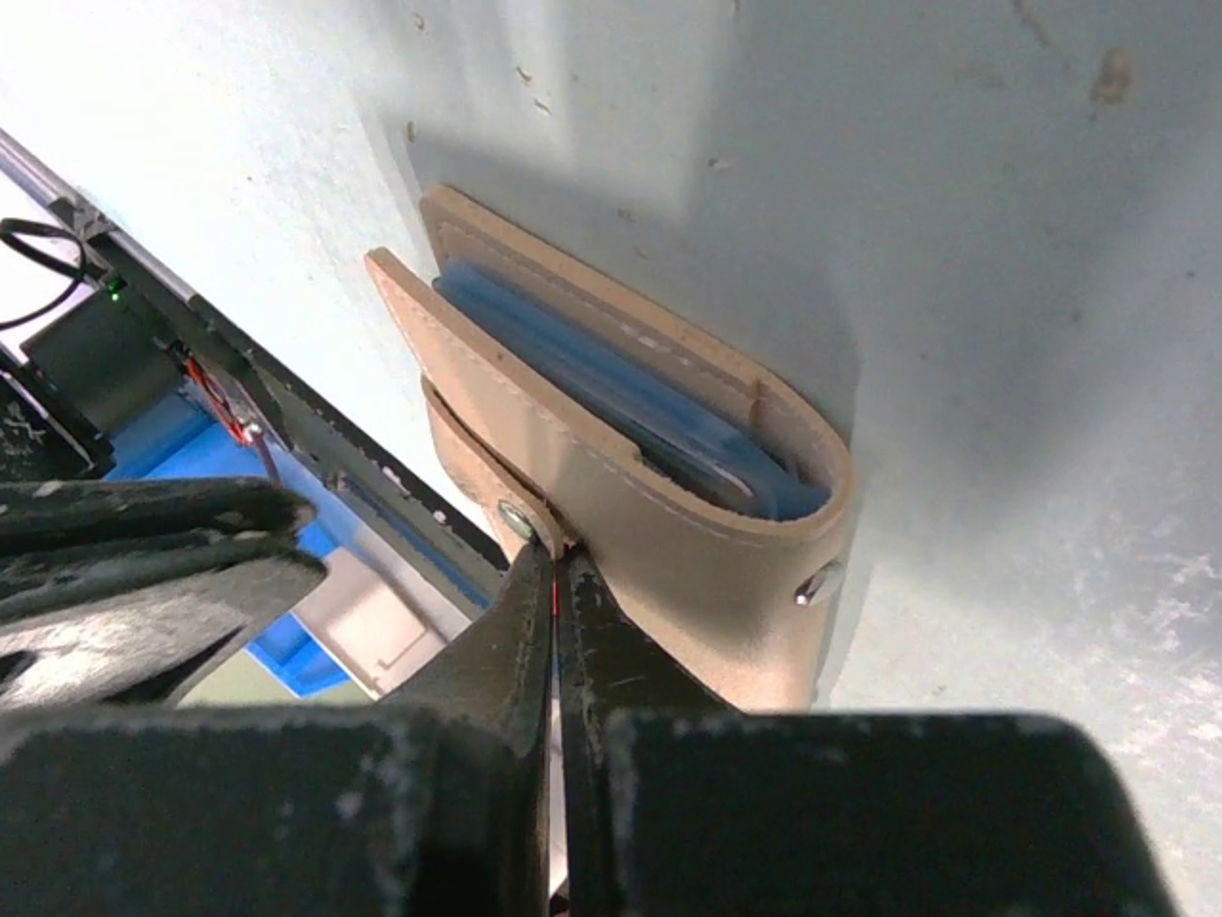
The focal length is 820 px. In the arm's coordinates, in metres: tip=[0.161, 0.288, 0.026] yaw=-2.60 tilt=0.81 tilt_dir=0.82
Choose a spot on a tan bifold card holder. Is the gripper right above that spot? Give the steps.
Tan bifold card holder: pixel (713, 572)
Spot straight below the gripper: (614, 503)
Gap right in the picture ≈ 0.028 m
Gap up in the picture ≈ 0.046 m, after correcting for the viewing angle (in raw pixels, the point is below the landing spot)
Picture right, in the arm's axes = (cos(yaw), sin(yaw)) = (cos(-2.60), sin(-2.60)) = (-0.857, -0.516)
Picture up, in the arm's axes = (-sin(yaw), cos(yaw)) = (0.516, -0.857)
Move = gap right × picture right + gap up × picture up = 0.028 × (-0.857, -0.516) + 0.046 × (0.516, -0.857) = (0.000, -0.054) m
New position = tip + move = (0.161, 0.288) + (0.000, -0.054) = (0.161, 0.234) m
Distance to move = √(0.000² + (-0.054)²) = 0.054 m
Lined up (within 0.02 m)? 0.054 ≥ 0.02, so no
